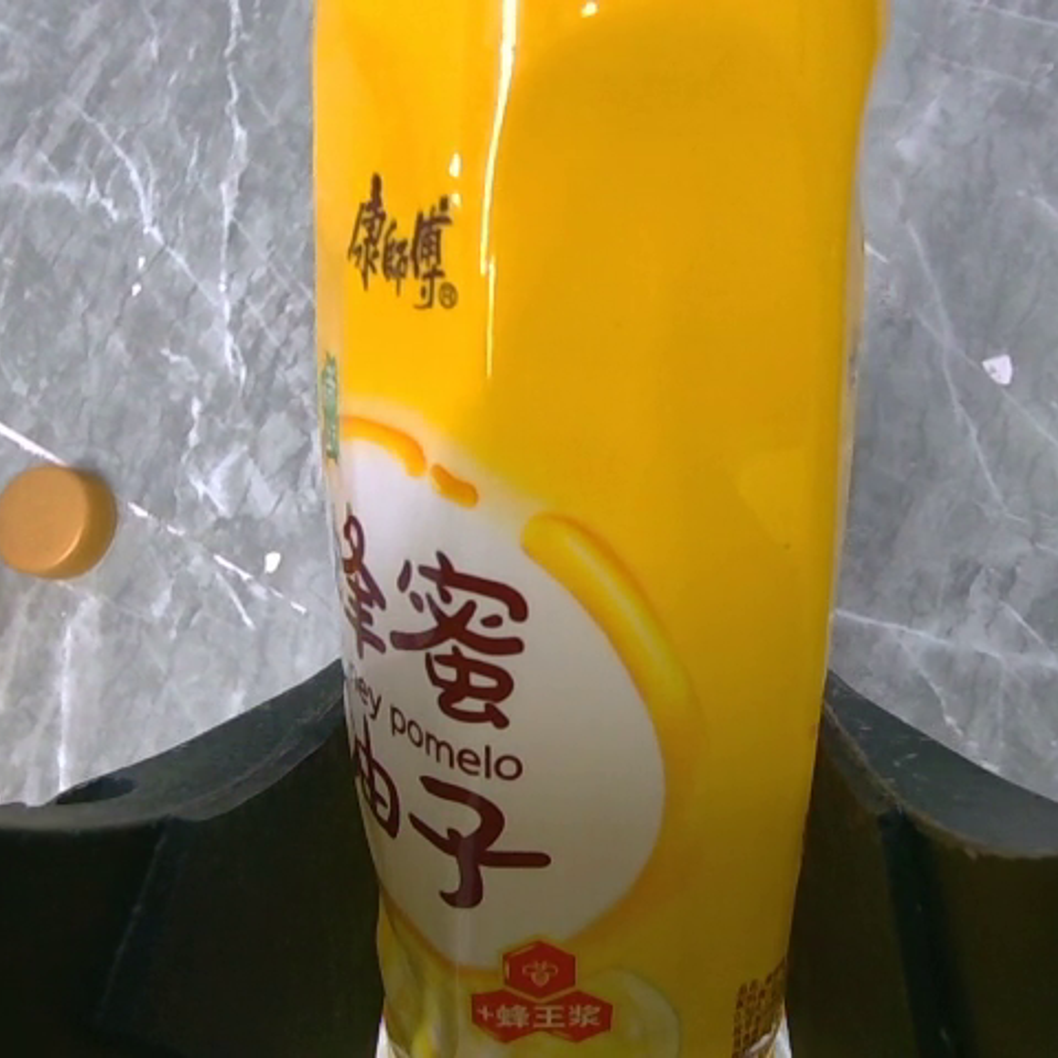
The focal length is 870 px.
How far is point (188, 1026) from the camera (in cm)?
6.9
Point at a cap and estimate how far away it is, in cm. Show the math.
Location: (54, 516)
Endpoints: (43, 575), (64, 467)
Span in pixels = √((64 - 43)² + (575 - 467)²) = 110 px
Real span ≈ 3.8 cm
Depth = focal length × real span / span in pixels = 870 × 3.8 / 110 = 30.1 cm
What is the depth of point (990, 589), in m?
0.25
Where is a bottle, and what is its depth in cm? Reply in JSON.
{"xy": [587, 230], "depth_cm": 5.7}
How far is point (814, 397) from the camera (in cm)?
6.7
